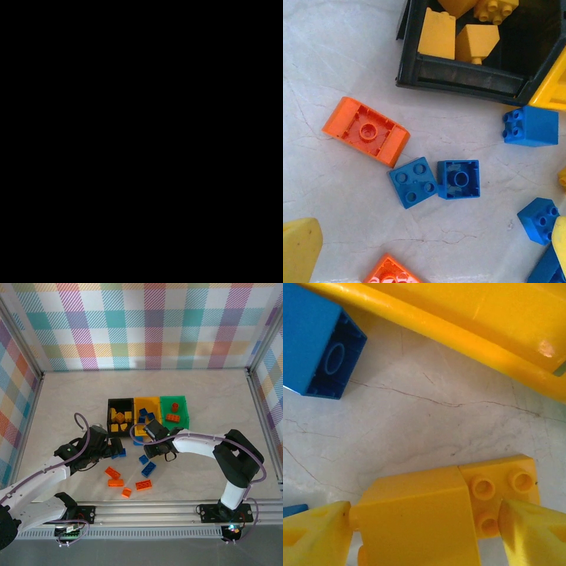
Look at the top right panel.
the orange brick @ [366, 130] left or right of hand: Left.
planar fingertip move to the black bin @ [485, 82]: 4.2 centimeters to the right, then 3.2 centimeters up.
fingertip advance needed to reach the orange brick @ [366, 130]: 9.5 centimeters.
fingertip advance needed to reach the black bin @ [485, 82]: 12.6 centimeters.
